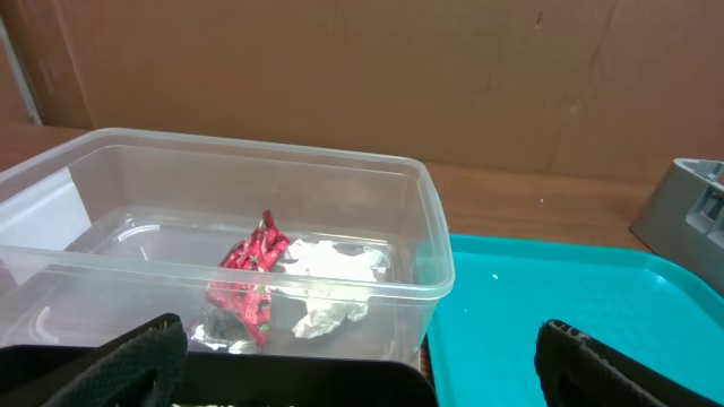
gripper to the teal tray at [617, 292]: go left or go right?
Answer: right
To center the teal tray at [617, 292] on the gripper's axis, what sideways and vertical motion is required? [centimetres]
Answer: right: 26.1 / down: 17.3
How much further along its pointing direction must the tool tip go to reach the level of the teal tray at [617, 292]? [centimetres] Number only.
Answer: 22.6
